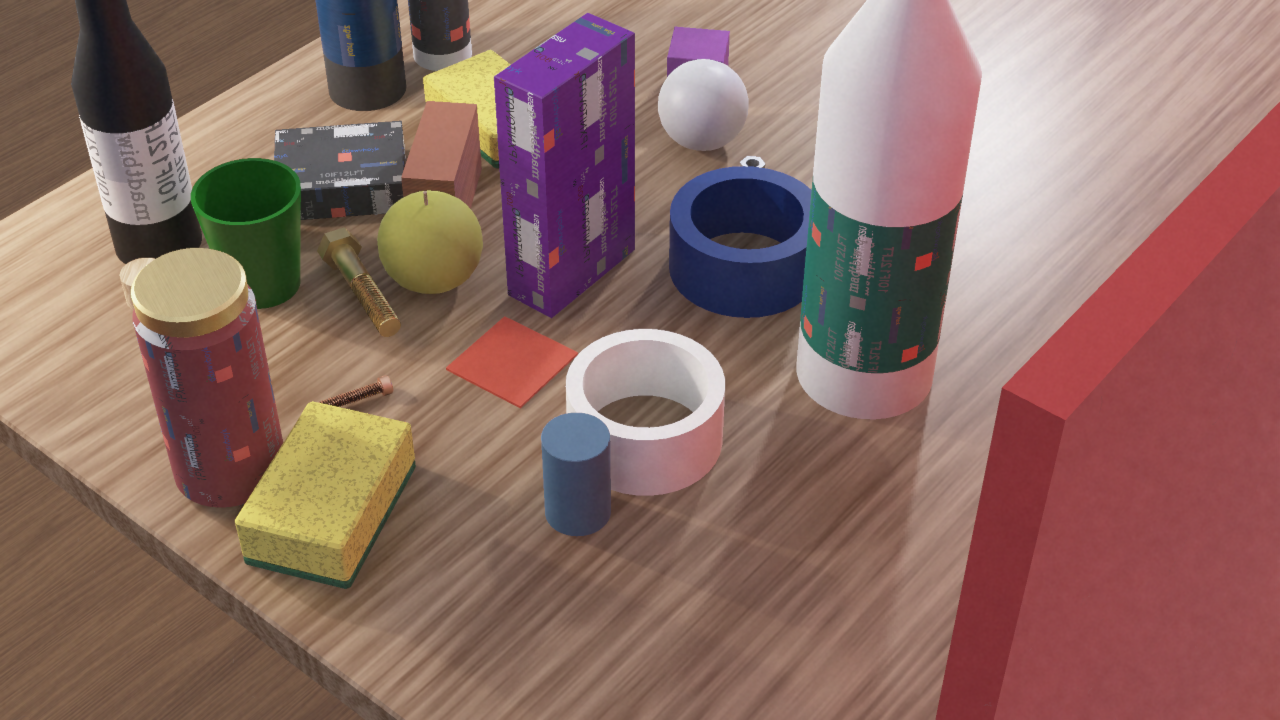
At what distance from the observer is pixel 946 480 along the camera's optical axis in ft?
3.499

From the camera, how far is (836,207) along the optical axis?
1007mm

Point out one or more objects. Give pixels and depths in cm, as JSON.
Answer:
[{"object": "bolt", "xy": [358, 278], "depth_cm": 117.2}, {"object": "box", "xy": [567, 162], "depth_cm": 110.3}]

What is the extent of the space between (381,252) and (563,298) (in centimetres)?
12.4

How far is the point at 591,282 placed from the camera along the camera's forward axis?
1.193m

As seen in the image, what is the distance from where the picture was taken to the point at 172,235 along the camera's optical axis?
1195mm

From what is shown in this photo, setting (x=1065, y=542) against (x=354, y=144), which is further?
(x=354, y=144)

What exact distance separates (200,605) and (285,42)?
123.5 cm

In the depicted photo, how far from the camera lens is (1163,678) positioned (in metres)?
0.815

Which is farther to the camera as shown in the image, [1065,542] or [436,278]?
[436,278]

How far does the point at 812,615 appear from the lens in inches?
39.02

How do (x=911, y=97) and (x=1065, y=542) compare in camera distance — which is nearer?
(x=1065, y=542)

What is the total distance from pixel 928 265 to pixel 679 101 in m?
0.306

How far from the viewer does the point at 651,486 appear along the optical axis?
1.051 m

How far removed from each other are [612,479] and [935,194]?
0.254 m

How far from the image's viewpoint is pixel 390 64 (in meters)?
1.327

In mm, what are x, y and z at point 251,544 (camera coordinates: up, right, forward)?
(-105, -221, 1001)

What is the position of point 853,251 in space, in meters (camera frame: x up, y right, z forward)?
(0.063, 0.123, 1.018)
